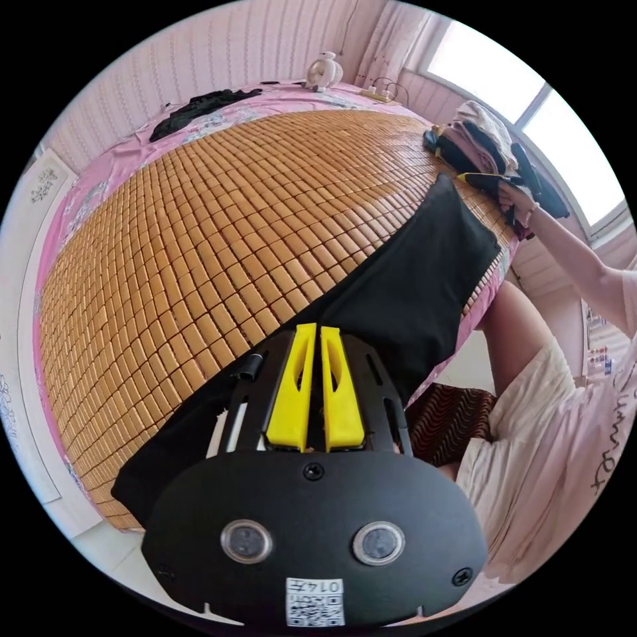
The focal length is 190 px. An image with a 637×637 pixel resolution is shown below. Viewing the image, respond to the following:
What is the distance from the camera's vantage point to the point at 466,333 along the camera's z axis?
375 millimetres

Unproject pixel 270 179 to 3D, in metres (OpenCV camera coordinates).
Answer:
(-0.124, -0.349, 0.362)

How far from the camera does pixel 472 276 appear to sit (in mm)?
374

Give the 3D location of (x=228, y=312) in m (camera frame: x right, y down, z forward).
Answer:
(-0.151, -0.020, 0.282)

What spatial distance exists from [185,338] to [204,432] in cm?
15.1

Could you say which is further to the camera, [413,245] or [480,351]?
[480,351]

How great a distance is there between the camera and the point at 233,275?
0.958 ft

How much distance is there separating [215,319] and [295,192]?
0.323 meters

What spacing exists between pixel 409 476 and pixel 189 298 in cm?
35.3

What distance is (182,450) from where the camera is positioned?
0.207 m

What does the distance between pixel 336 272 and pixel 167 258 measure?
0.337 meters

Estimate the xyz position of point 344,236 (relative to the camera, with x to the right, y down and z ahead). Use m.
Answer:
(0.044, -0.173, 0.346)

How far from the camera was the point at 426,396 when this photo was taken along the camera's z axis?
0.537 meters

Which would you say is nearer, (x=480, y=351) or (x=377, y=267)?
(x=377, y=267)

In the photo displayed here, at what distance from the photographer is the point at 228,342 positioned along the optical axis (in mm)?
270

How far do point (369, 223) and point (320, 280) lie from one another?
0.183m

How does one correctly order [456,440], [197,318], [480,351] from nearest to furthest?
[197,318] < [456,440] < [480,351]

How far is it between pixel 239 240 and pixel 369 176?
1.311ft

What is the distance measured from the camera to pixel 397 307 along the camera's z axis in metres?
0.308

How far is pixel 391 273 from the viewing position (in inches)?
12.89

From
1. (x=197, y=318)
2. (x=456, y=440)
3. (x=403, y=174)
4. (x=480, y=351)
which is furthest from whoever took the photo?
(x=480, y=351)

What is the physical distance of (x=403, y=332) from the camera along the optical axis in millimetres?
293

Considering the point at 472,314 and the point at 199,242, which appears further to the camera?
the point at 472,314
